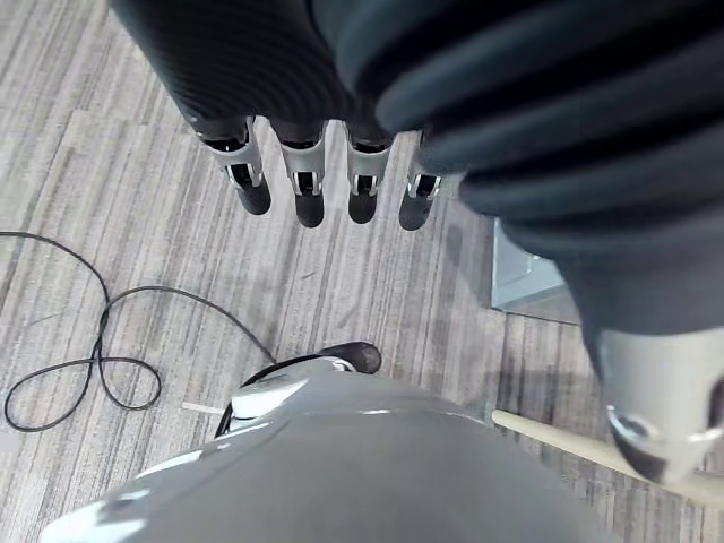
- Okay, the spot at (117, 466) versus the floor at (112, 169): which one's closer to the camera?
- The spot at (117, 466)
